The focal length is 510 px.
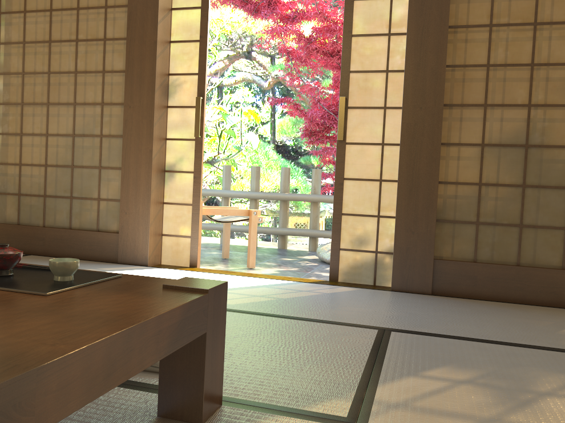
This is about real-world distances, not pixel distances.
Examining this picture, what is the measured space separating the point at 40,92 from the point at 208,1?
61.6 inches

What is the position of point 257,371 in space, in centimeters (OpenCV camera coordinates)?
(-8, 54, 169)

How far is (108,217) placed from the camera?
3977mm

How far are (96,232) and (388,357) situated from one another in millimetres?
2783

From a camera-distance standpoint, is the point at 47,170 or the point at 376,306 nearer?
the point at 376,306

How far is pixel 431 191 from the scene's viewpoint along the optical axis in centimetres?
322

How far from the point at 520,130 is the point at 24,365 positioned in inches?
124

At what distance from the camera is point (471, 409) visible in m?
1.47

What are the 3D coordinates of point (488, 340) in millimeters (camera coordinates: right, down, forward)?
(906, 567, 2228)

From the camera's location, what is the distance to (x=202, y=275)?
351cm

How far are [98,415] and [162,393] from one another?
17cm

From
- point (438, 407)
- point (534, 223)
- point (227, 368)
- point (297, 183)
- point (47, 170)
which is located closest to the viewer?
point (438, 407)

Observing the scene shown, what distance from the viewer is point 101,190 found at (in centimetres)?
399

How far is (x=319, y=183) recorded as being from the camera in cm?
626

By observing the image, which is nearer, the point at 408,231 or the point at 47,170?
the point at 408,231

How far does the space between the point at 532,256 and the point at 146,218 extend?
2.66 metres

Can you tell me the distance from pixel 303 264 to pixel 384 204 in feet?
5.80

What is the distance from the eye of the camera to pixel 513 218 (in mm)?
3181

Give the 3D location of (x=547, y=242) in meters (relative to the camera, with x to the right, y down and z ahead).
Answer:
(1.64, 0.19, 3.13)

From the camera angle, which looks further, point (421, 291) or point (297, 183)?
point (297, 183)

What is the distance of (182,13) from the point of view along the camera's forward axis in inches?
153

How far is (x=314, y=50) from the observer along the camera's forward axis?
6.13m

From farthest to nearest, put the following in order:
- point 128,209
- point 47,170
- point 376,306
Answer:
point 47,170 > point 128,209 > point 376,306
